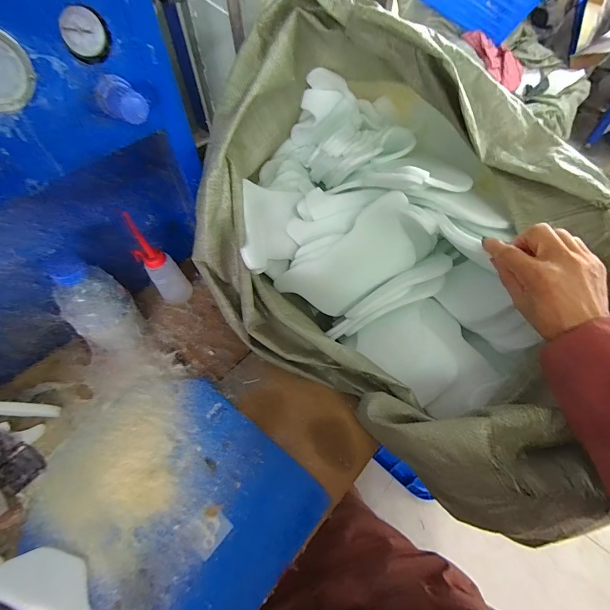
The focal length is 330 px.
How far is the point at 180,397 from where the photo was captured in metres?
0.50

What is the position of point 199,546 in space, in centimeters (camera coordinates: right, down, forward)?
(-12.8, 29.3, 40.6)

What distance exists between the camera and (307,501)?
426mm

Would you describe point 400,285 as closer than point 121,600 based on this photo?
No

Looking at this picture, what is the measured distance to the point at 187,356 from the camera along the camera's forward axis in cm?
54.9

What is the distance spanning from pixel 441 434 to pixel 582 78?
6.713ft

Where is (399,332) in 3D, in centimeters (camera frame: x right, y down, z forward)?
(15.1, 4.3, 53.4)

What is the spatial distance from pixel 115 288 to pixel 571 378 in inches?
22.23

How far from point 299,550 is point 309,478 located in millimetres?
79

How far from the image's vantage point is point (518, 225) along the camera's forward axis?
44.2 cm

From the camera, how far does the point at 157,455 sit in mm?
457

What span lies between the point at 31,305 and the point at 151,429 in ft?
0.84

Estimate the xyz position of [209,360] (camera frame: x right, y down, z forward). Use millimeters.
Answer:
(-156, 90, 544)

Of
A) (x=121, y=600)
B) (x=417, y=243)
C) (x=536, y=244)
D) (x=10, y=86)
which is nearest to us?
(x=10, y=86)

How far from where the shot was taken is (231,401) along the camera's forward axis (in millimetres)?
501

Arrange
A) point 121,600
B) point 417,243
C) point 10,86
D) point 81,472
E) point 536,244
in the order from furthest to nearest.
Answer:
point 417,243, point 81,472, point 121,600, point 536,244, point 10,86

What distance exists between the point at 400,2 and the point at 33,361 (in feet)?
6.77

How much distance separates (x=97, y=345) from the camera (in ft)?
1.73

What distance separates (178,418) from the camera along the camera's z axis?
0.49 m

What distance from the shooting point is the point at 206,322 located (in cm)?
58.1

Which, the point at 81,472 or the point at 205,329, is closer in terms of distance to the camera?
the point at 81,472

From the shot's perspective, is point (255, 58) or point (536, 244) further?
point (255, 58)

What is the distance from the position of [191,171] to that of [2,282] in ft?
0.97
